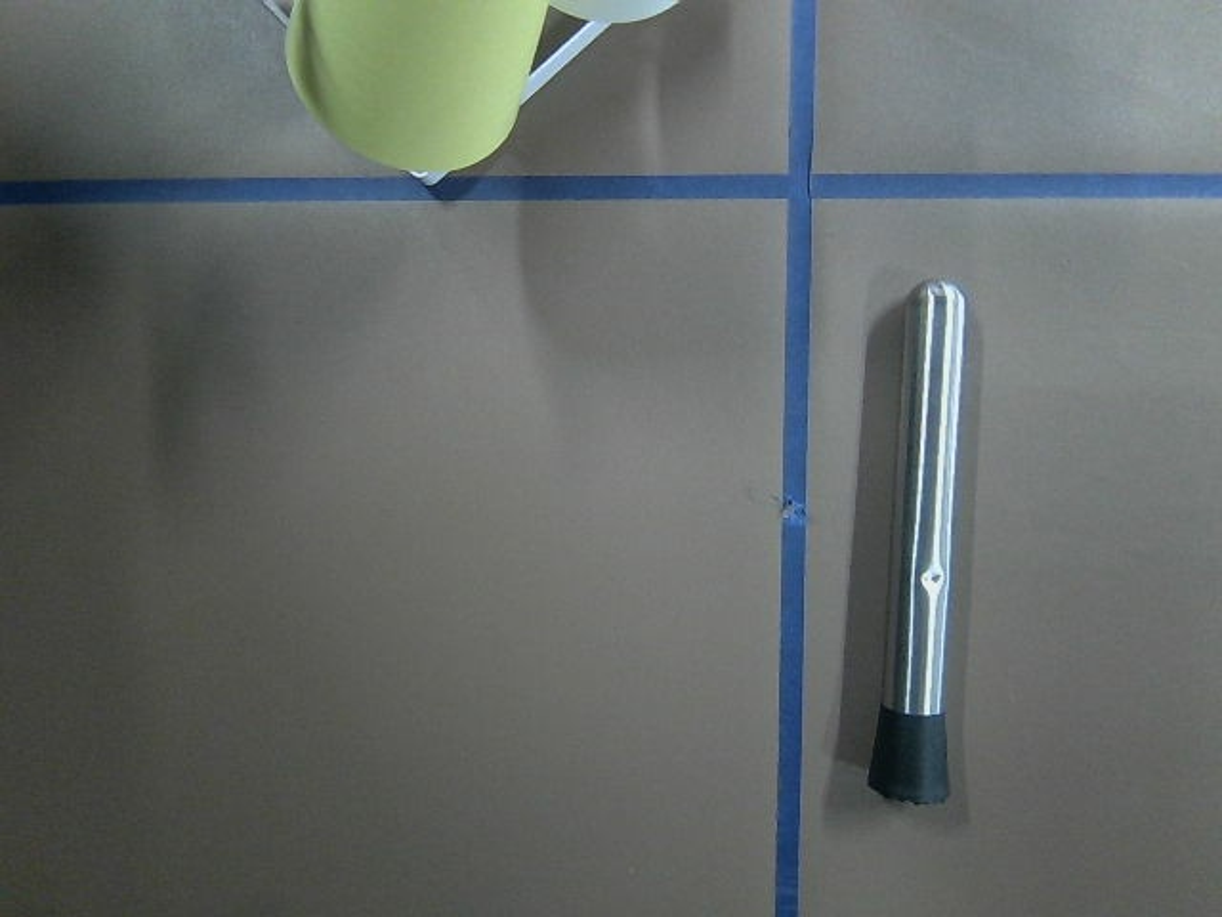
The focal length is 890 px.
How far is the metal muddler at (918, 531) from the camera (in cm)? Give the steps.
Real size ≈ 20.6 cm
Edges: (908, 801), (928, 281)
Size in the image = √((928 - 908)² + (801 - 281)²) = 520 px
Depth = focal length · real size / size in the image = 890 · 20.6 / 520 = 35.3 cm
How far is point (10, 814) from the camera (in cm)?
39.5
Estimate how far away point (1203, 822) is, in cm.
37.3
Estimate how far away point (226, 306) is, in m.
0.38
